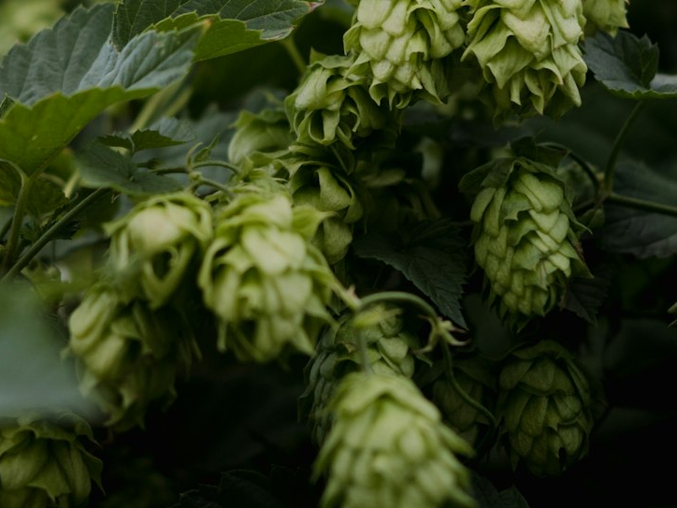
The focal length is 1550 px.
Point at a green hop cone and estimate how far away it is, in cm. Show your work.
Pixel: (266, 275)
Edge pixels: (261, 185), (270, 359)
Apparent span = sqrt((270 - 261)^2 + (359 - 185)^2) = 174 px
Real span: about 3.6 cm
Distance = focal length * real span / apparent span = 1550 * 3.6 / 174 = 32.1 cm
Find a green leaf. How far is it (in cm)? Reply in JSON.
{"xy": [53, 89], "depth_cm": 38.7}
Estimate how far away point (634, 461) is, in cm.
43.6
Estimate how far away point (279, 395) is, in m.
0.468
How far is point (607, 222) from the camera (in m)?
0.400
